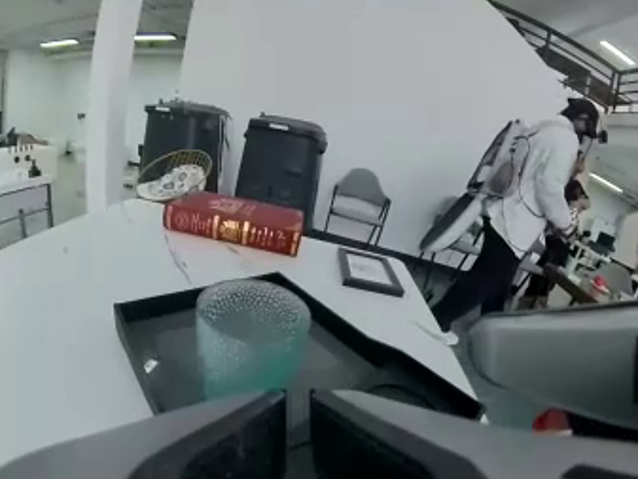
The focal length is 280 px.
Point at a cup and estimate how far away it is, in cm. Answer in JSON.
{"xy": [248, 332], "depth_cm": 17.7}
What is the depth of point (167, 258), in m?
0.44
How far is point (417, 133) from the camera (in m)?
2.32
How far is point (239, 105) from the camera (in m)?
2.43
